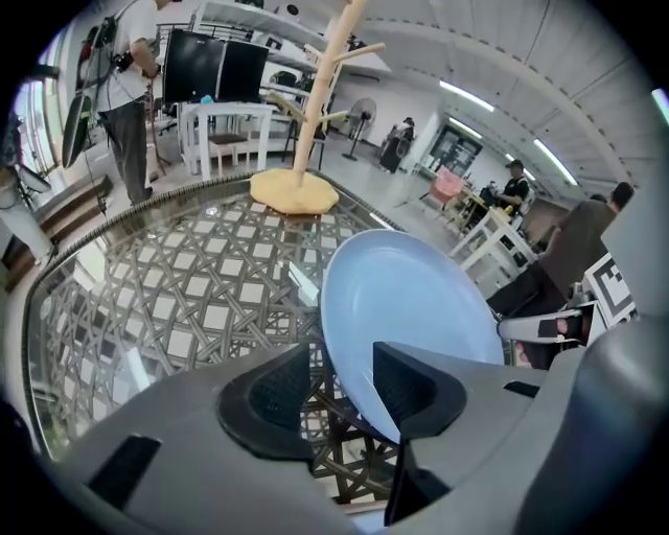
**Question:** Guess how far the point at (225, 347) is from the lens.
**Answer:** ~11 cm

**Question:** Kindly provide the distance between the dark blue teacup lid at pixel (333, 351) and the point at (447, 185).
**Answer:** I can't find the dark blue teacup lid in this picture.

**Question:** Please report the distance between the lens and the wooden peg stand at pixel (298, 189).
**Answer:** ~25 cm

